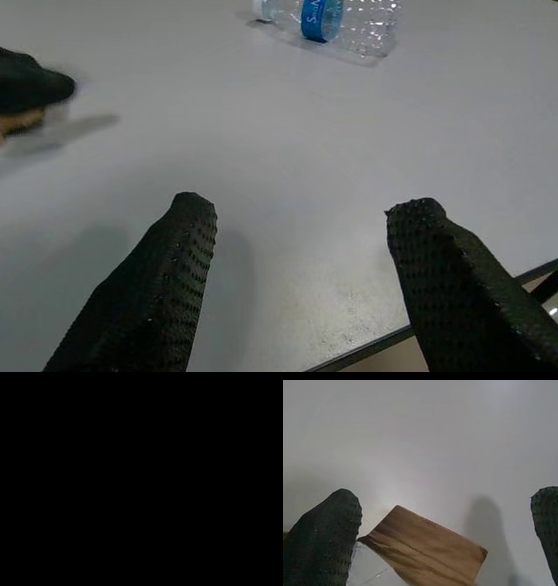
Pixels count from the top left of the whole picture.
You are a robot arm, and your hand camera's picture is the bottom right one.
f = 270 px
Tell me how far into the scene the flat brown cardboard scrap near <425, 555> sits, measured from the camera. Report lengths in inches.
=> ~4.3 in
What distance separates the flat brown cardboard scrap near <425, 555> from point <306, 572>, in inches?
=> ~2.2 in
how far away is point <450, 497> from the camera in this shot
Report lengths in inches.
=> ~5.3 in
